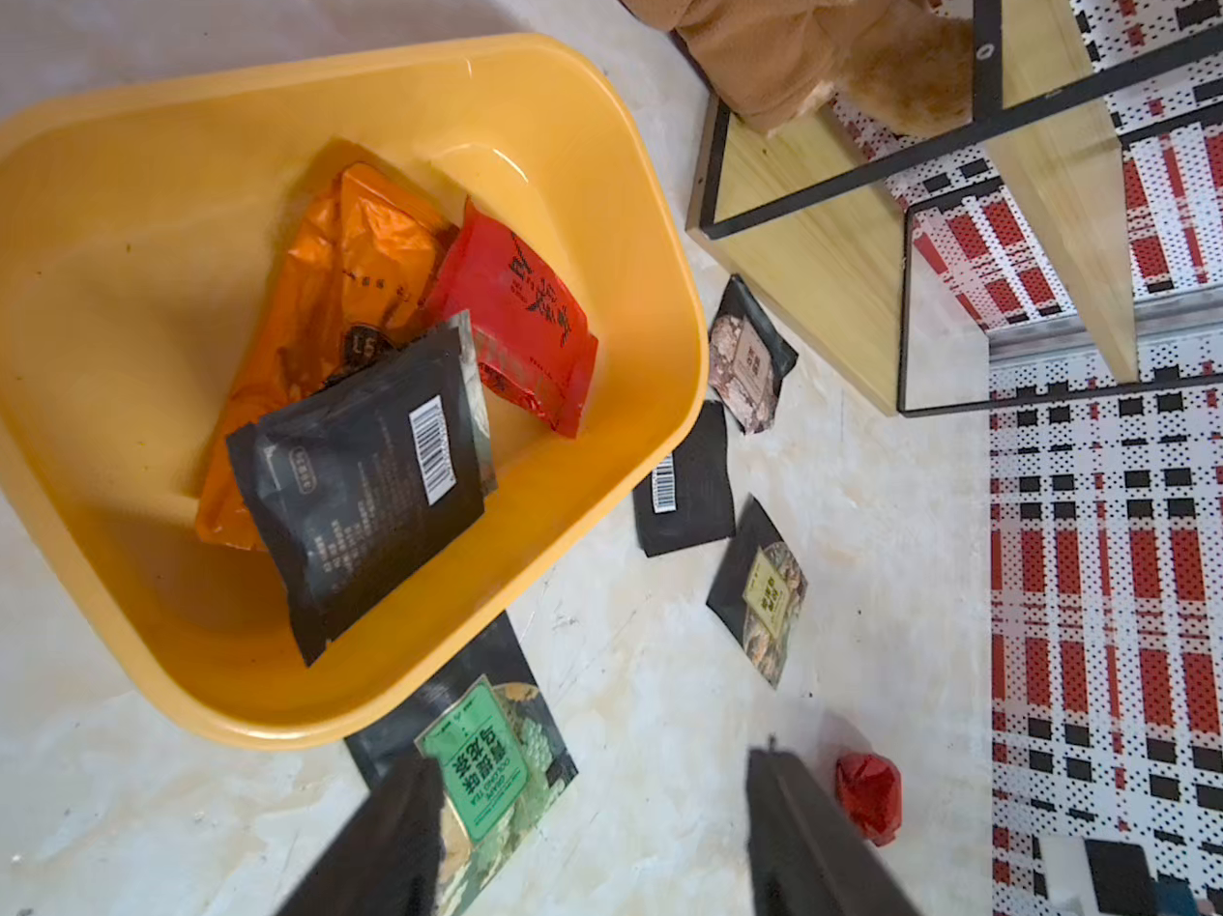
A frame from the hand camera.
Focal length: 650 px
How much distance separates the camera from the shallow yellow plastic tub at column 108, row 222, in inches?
7.8 in.
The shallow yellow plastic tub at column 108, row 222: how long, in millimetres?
243 mm.
